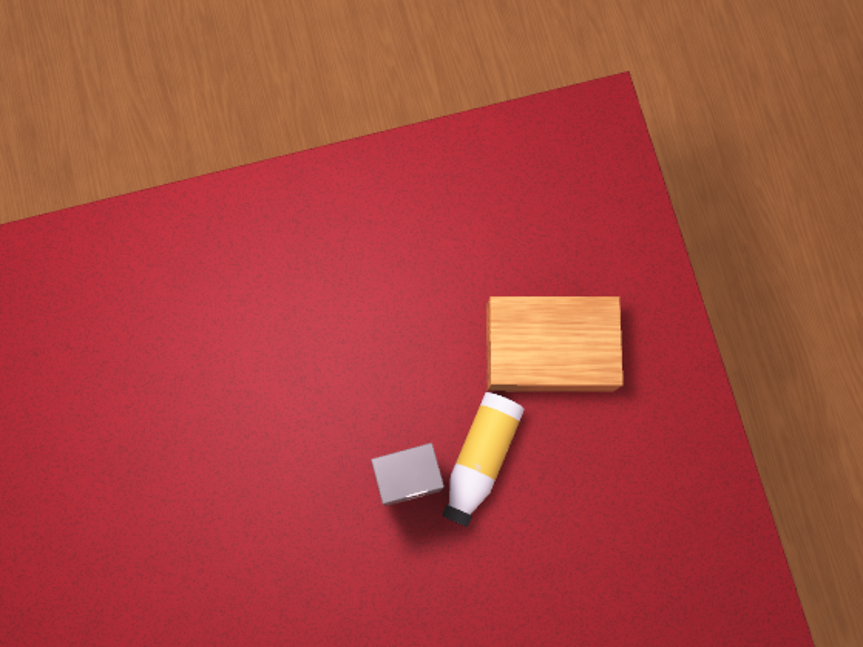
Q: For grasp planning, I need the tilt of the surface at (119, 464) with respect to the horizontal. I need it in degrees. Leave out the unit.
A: 0
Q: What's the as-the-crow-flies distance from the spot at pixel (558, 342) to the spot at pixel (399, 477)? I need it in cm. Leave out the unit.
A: 24
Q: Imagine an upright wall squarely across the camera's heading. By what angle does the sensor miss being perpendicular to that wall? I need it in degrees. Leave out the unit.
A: 11
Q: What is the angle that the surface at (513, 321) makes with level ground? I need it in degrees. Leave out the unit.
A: 0
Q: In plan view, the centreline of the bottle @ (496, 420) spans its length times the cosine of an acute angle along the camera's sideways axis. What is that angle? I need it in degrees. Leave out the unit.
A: 67
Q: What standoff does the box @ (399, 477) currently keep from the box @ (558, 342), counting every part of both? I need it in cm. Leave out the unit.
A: 9
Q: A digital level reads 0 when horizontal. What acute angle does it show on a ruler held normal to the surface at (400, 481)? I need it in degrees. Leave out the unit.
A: 90
